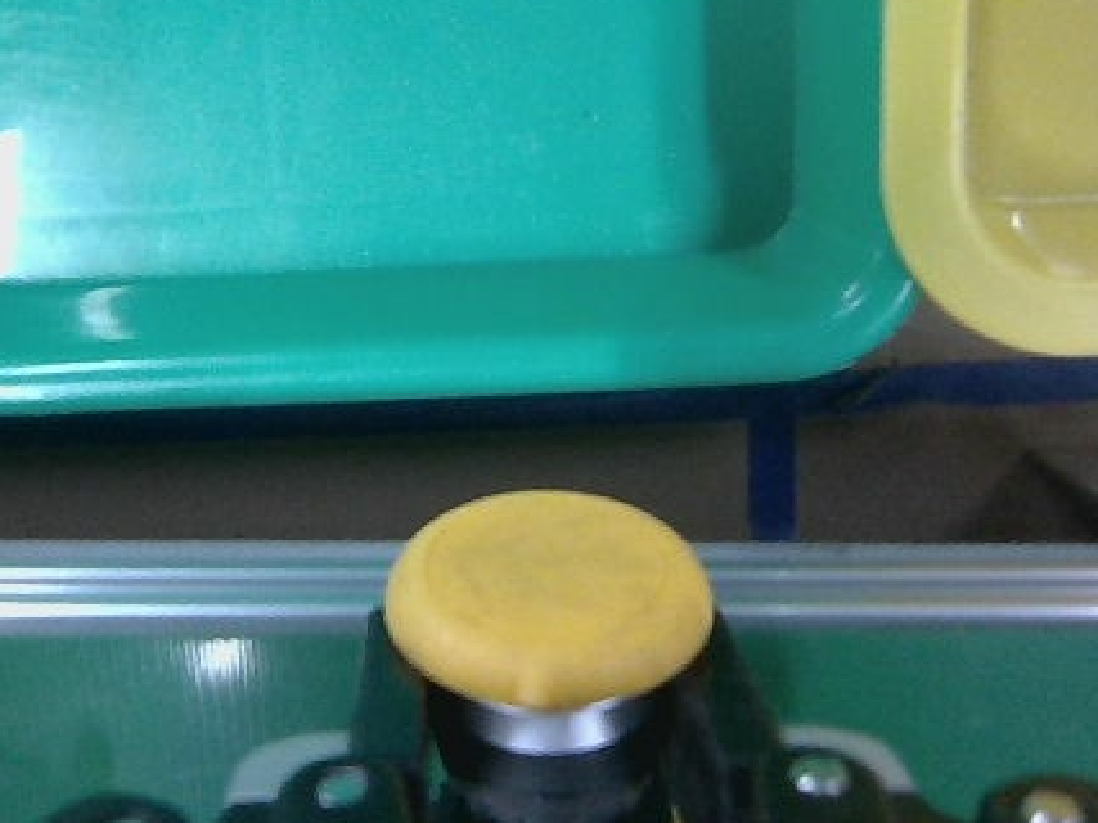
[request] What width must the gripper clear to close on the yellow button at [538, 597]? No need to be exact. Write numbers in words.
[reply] Four centimetres
